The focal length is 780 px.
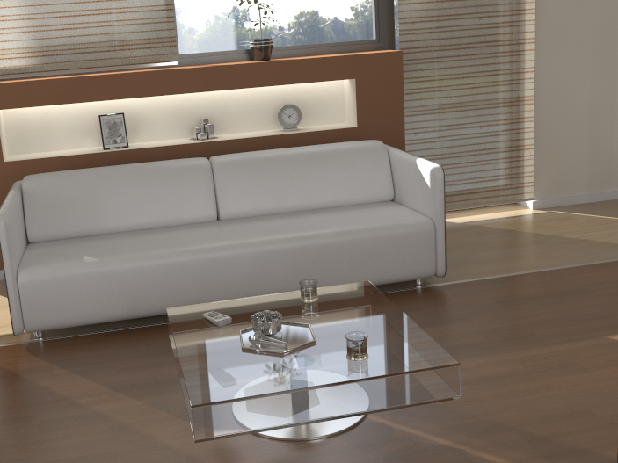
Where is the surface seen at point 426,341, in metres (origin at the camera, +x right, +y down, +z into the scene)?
(0.42, 0.39, 2.82)

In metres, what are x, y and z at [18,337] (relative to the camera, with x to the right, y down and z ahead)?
(-1.45, 0.53, 3.82)

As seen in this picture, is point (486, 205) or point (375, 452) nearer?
point (375, 452)

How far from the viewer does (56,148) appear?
490cm

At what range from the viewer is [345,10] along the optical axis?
17.3 ft

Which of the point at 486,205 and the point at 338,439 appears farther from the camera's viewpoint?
the point at 486,205

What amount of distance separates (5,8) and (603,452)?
12.7 feet

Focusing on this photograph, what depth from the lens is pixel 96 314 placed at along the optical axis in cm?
375

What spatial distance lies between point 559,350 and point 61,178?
2667mm

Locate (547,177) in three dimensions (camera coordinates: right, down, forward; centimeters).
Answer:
(170, -39, 570)

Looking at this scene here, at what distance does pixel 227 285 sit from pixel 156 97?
5.52 feet

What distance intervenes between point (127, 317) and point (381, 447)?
1.61 metres

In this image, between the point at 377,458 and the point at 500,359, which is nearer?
the point at 377,458

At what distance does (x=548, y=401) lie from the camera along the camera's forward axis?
2.99 metres

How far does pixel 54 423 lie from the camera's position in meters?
2.96

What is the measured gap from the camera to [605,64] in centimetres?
561

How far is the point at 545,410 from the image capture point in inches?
115

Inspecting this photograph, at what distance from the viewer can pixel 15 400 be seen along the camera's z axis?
10.4ft

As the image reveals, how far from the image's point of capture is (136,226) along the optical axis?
14.0ft

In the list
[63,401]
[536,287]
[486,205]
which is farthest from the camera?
[486,205]

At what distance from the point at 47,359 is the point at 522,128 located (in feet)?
11.8

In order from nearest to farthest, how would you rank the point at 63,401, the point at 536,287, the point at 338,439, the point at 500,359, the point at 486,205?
the point at 338,439, the point at 63,401, the point at 500,359, the point at 536,287, the point at 486,205

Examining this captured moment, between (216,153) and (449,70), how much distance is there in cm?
168
